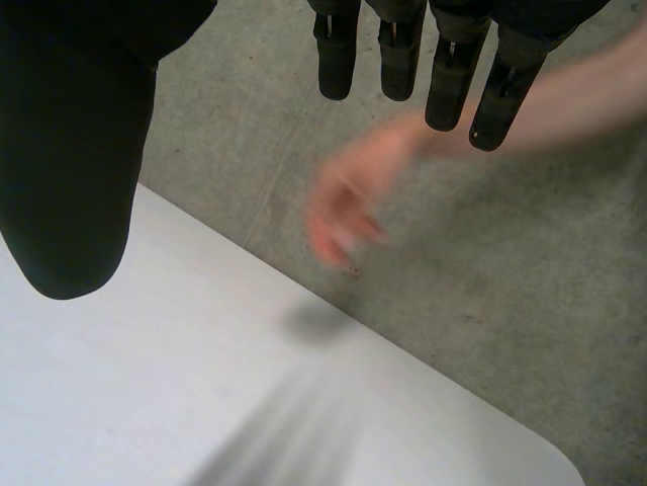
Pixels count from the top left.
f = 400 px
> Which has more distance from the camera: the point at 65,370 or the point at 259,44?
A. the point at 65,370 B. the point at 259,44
B
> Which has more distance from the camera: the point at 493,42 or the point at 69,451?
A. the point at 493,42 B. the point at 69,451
A
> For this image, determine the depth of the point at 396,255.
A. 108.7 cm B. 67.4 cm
B
